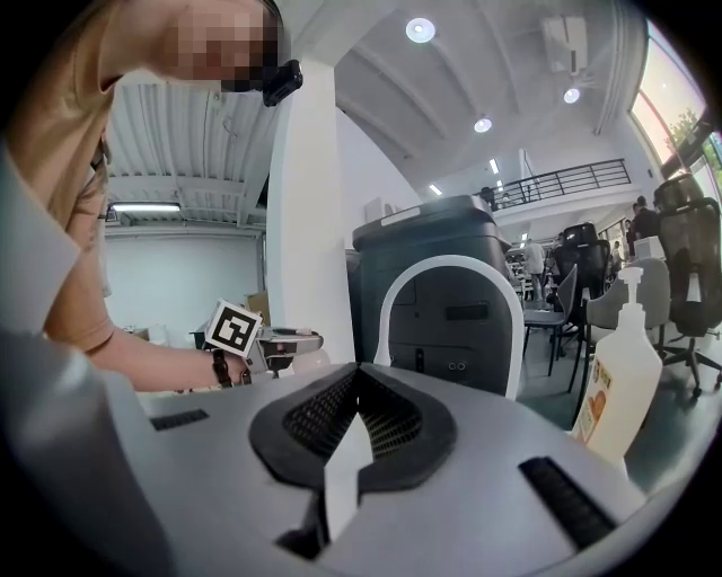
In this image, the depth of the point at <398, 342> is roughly 55.5 centimeters.
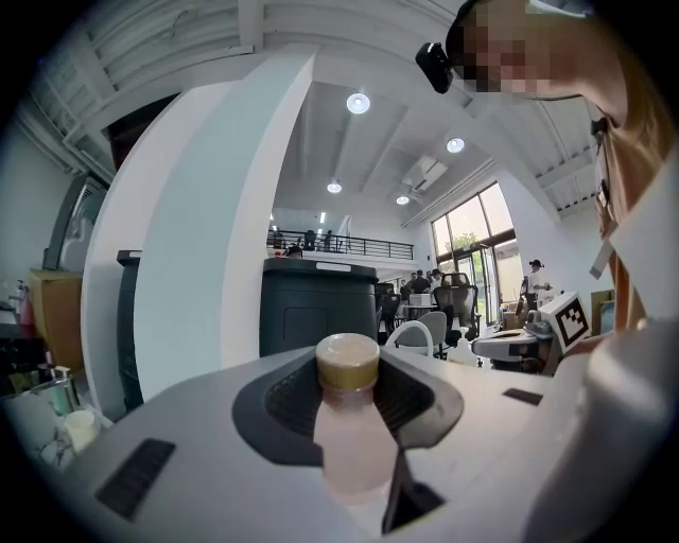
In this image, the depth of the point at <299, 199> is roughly 523.7 centimeters.
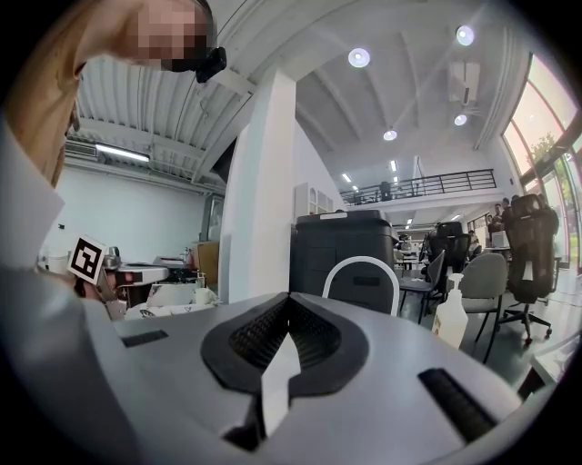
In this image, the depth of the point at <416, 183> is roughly 381.0 centimeters.
